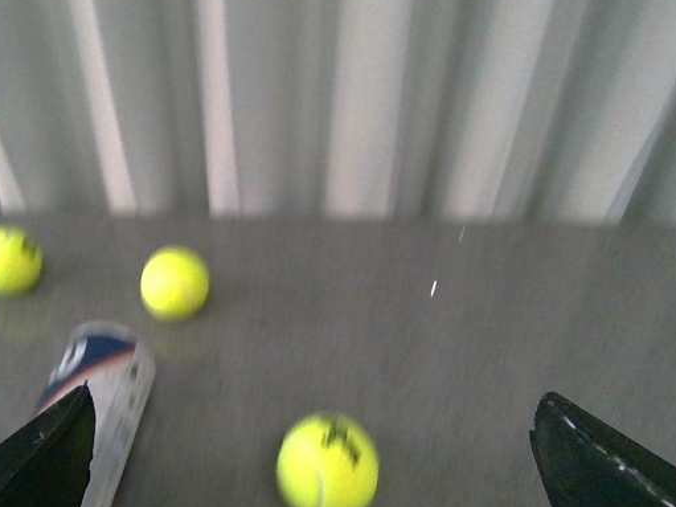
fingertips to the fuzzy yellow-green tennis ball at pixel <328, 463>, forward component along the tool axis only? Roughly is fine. 15 centimetres
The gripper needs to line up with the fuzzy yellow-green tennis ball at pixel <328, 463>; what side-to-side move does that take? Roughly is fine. 3 centimetres right
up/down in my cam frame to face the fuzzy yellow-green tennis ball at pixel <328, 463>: Down
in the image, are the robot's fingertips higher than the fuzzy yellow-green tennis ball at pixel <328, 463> Yes
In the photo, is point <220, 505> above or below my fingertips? Below
